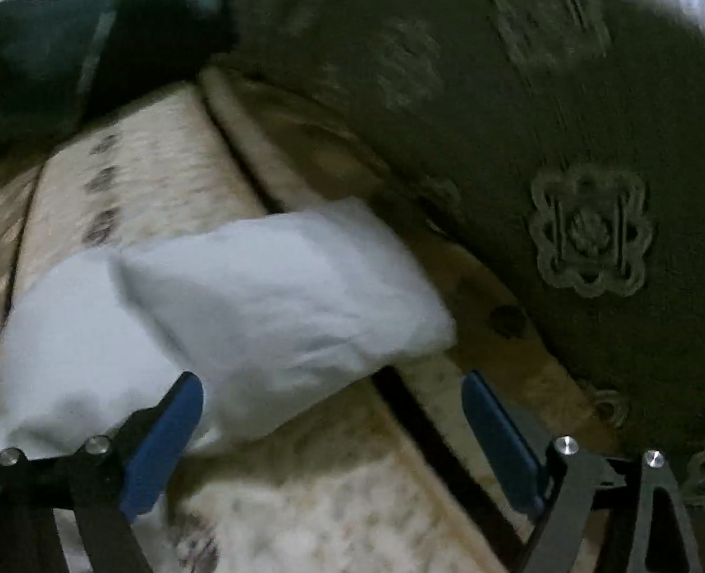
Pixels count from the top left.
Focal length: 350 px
Question: Depth to pixel (191, 525), please. (in millimeters)
Answer: Approximately 159mm

Question: Estimate the distance that separates pixel (435, 222) and pixel (412, 570). (in millimeters)
Answer: Approximately 224mm

Question: Depth to pixel (392, 69), please. (in millimeters)
Answer: Approximately 227mm

Question: What is the distance between the camera and pixel (435, 222)? (in millimeters)
Answer: Approximately 245mm

